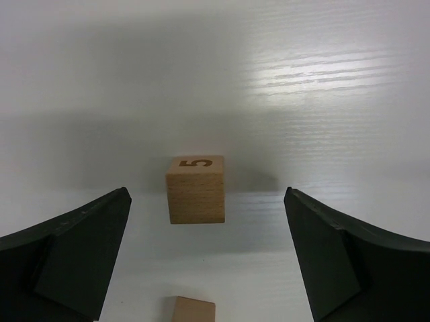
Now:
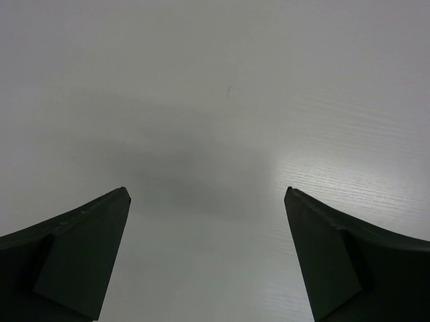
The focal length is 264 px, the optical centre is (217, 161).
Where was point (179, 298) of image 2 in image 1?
out of view
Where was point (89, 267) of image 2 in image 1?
on the gripper
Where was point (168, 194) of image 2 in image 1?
out of view
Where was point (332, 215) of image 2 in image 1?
on the gripper
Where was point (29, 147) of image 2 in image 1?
out of view
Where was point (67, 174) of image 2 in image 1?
out of view
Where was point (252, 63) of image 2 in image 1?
out of view
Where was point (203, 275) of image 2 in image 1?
out of view
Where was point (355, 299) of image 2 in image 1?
on the gripper
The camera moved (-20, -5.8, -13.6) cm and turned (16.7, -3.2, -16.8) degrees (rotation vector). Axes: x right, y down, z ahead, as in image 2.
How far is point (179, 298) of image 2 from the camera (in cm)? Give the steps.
Same point in image 1: out of view, so can't triangulate
Depth by eye ≈ 32.1 cm
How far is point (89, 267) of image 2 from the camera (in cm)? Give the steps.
Same point in image 1: it moves with the camera, so can't triangulate
Depth by eye ≈ 10.5 cm
